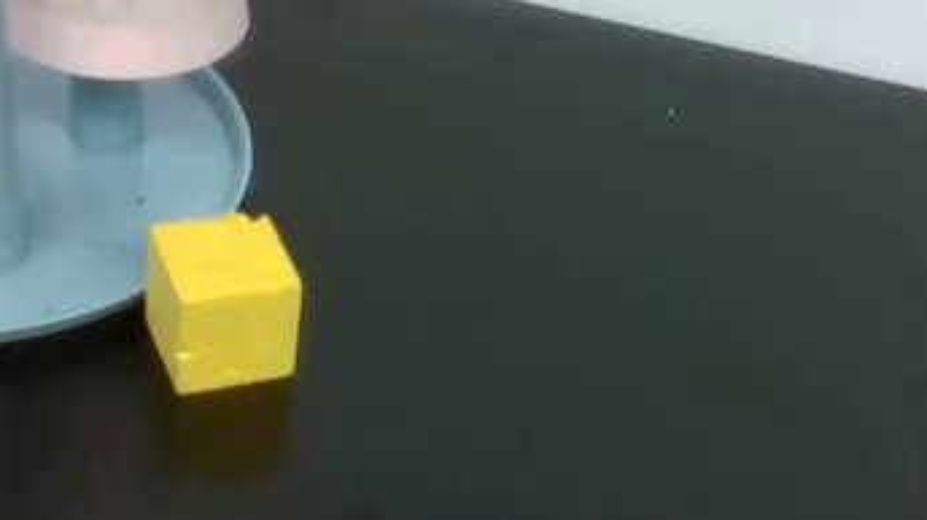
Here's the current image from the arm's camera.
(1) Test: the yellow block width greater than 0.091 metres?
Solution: No
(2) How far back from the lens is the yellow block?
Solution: Roughly 0.419 metres
